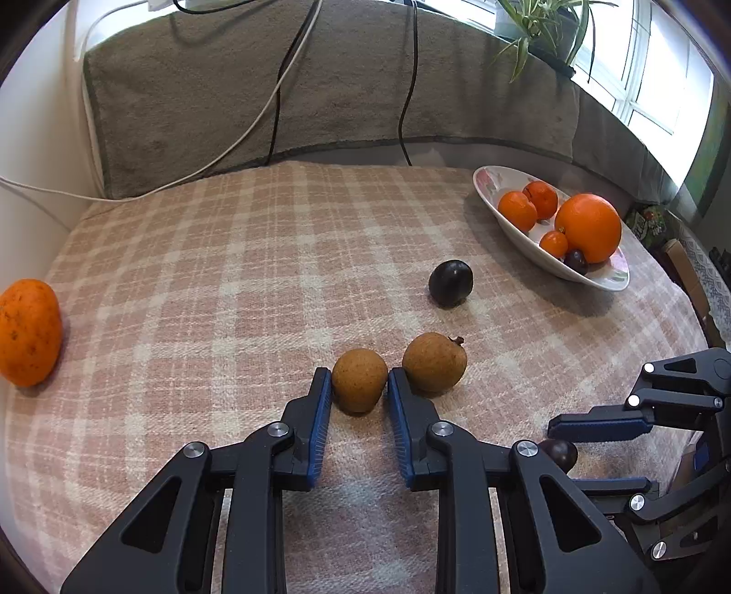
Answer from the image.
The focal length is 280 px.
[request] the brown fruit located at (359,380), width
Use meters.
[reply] I'd say 0.022 meters.
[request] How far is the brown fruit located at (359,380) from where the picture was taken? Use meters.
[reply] Estimated at 0.108 meters.
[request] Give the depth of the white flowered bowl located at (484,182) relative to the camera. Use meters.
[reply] 0.224 meters, roughly.
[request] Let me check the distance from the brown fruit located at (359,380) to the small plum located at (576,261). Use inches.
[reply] About 8.0 inches.
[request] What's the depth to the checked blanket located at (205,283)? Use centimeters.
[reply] I'd estimate 15.1 centimeters.
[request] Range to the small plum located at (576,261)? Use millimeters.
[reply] The small plum located at (576,261) sits about 179 millimeters away.
